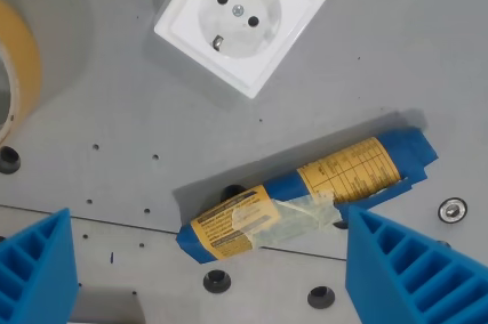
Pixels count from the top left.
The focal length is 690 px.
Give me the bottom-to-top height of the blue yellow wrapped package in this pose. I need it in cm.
It's 3.5 centimetres tall.
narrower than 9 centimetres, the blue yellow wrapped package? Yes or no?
Yes.
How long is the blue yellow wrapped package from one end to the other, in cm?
Maybe 15.2 centimetres.
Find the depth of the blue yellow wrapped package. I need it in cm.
Depth: 38.8 centimetres.
